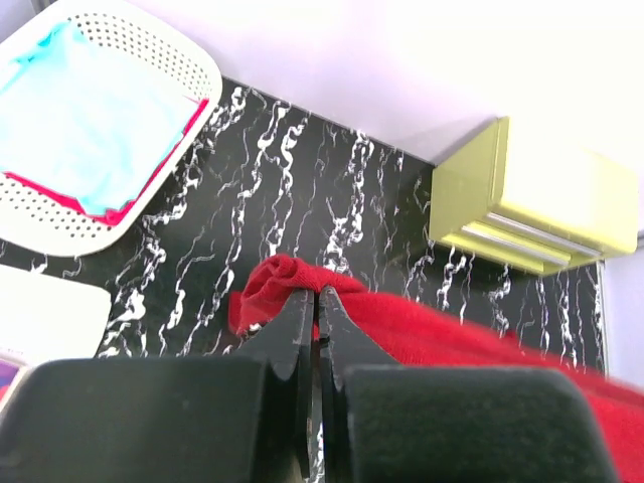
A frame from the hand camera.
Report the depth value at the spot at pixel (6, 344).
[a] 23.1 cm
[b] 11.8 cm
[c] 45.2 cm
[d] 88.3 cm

[c] 45.2 cm

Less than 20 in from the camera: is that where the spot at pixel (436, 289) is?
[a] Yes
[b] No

[b] No

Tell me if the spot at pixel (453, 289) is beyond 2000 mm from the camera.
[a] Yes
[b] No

[b] No

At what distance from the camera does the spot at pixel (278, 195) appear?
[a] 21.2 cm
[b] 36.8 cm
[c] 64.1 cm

[c] 64.1 cm

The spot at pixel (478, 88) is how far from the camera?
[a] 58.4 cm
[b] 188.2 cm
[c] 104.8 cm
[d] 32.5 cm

[a] 58.4 cm

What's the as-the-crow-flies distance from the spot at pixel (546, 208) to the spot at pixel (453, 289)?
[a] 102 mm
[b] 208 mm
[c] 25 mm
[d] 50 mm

[b] 208 mm

